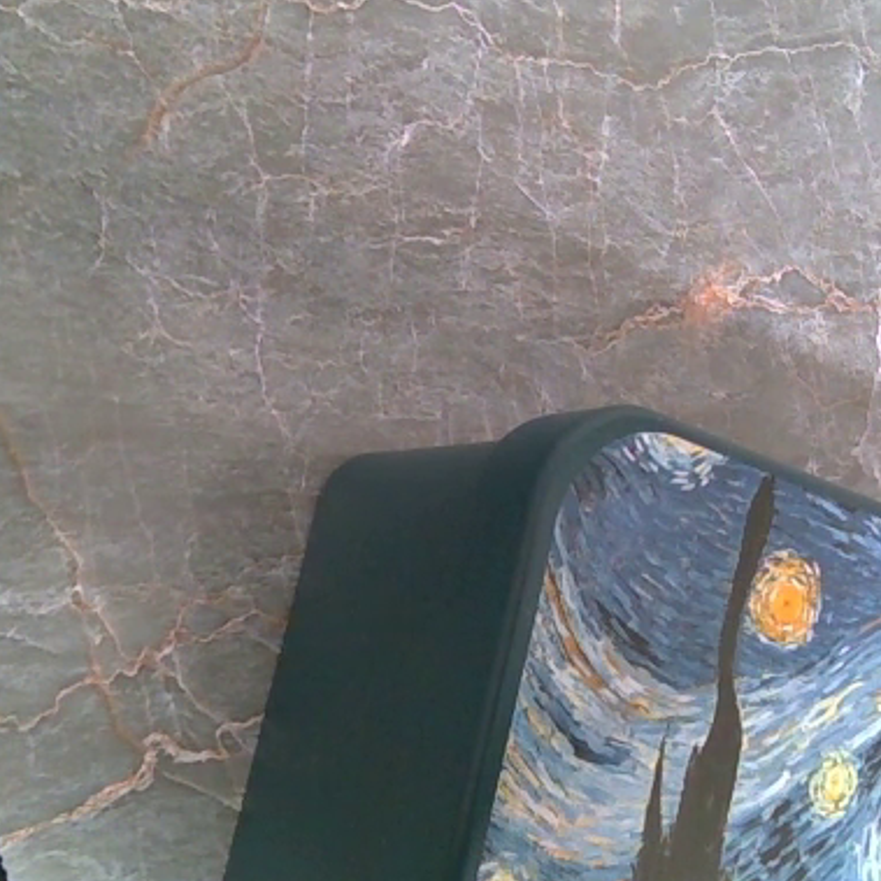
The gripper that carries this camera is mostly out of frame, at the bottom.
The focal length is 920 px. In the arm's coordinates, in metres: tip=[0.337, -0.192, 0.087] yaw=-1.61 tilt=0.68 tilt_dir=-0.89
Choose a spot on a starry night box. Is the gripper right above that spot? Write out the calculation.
Starry night box: at (631, 705)
Spot straight below the gripper: (429, 845)
Offset right in the image ≈ 0.024 m
Offset up in the image ≈ 0.013 m
Image right, in the arm's axes = (cos(yaw), sin(yaw)) = (cos(-1.61), sin(-1.61)) = (-0.039, -0.999)
Image up, in the arm's axes = (-sin(yaw), cos(yaw)) = (0.999, -0.039)
Move = offset right × image right + offset up × image up = 0.024 × (-0.039, -0.999) + 0.013 × (0.999, -0.039) = (0.012, -0.024) m
Target = tip + move = (0.337, -0.192) + (0.012, -0.024) = (0.349, -0.216) m
Distance to move = √(0.012² + (-0.024)²) = 0.027 m
Lined up (within 0.02 m)? 0.027 ≥ 0.02, so no
